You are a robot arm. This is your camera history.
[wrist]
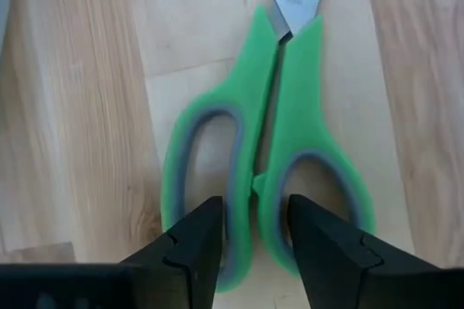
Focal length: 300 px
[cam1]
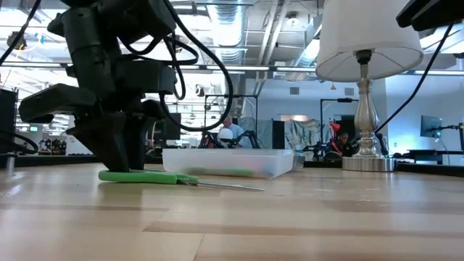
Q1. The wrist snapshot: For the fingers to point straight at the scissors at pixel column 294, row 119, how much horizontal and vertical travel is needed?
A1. right 1.2 cm / up 3.3 cm

